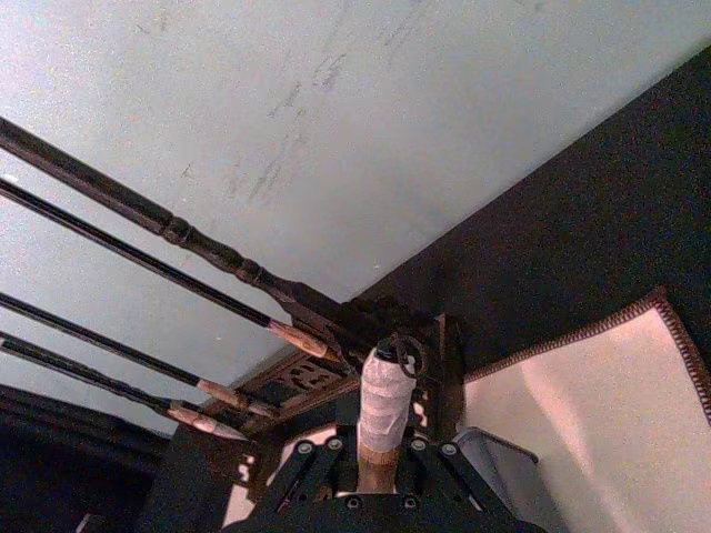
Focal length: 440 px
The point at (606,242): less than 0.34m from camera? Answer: yes
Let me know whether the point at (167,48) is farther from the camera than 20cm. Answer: yes
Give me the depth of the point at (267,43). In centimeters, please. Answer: Maybe 30.0cm.
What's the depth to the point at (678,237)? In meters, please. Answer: Its depth is about 0.220m.
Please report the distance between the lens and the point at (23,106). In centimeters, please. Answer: Roughly 36.6cm.
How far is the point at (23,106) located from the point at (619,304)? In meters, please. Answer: I'd say 0.467m.
